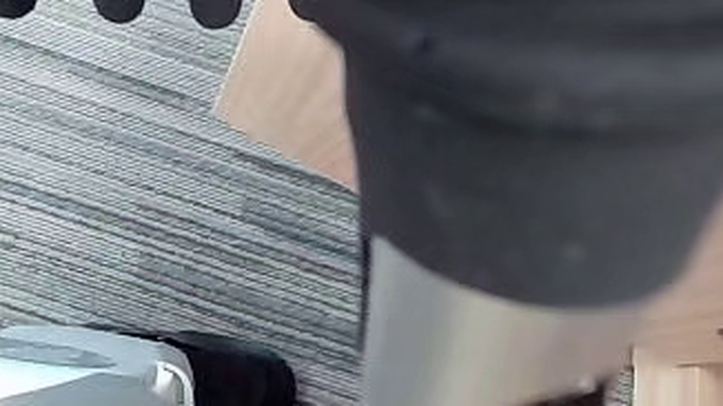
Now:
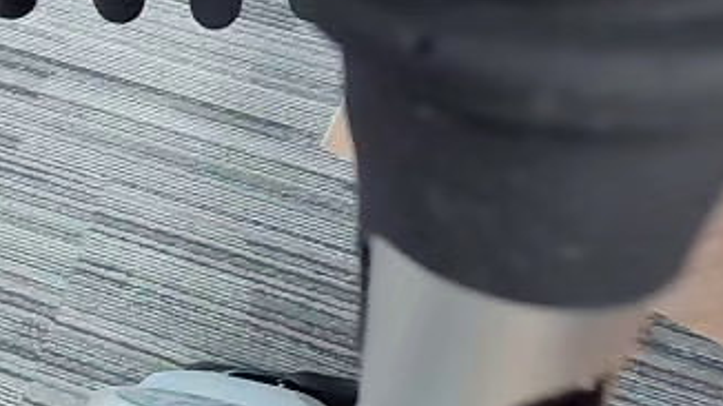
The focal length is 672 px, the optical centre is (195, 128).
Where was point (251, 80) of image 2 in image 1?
[149, 48]
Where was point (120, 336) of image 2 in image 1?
[5, 297]
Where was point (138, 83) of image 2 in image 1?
[34, 45]
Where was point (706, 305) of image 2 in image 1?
hidden
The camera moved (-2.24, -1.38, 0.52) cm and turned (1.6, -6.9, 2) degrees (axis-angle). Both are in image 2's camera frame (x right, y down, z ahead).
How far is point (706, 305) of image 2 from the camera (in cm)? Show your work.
Match in image 1: hidden, so can't triangulate
Estimated depth ≈ 47.0 cm
